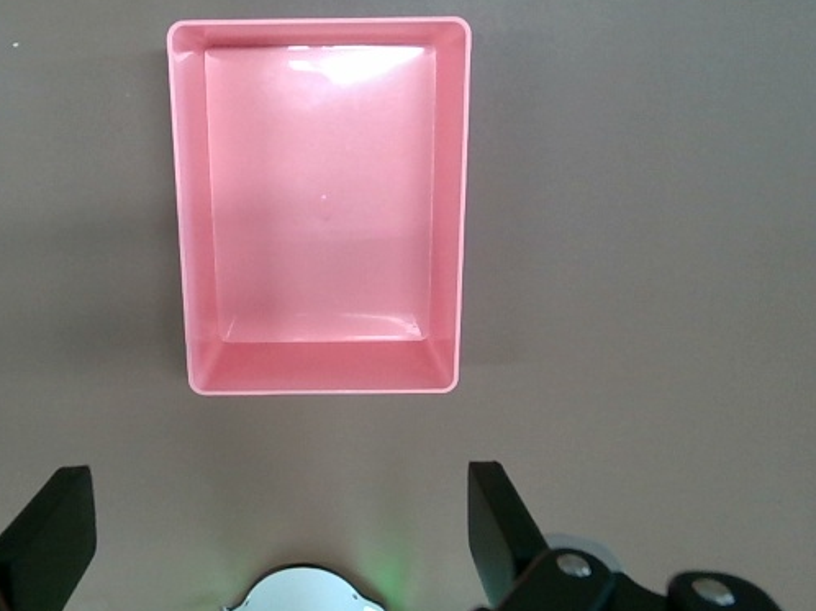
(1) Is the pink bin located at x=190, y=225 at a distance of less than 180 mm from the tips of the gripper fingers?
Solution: No.
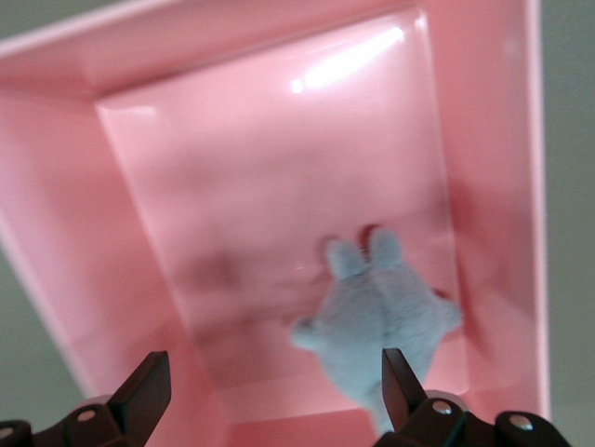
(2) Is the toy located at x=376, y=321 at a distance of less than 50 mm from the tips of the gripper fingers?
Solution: No.
